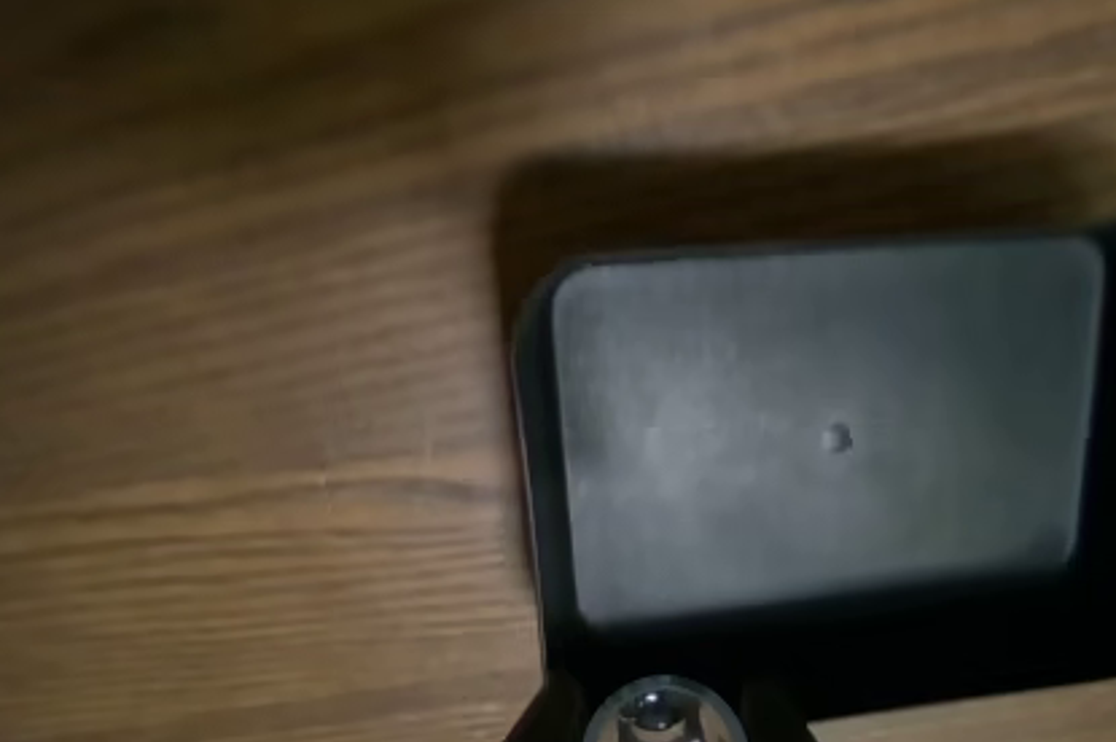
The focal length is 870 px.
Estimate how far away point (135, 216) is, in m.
0.21
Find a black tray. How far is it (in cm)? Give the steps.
Position in the image: (867, 434)
Opposite edges: (868, 244), (897, 705)
Size in pixels = √((897 - 868)² + (705 - 244)²) = 462 px
True size ≈ 13.3 cm
Distance from the camera = focal length · true size / size in pixels = 870 · 13.3 / 462 = 25.0 cm
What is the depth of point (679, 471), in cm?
25.4
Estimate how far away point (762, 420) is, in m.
0.25
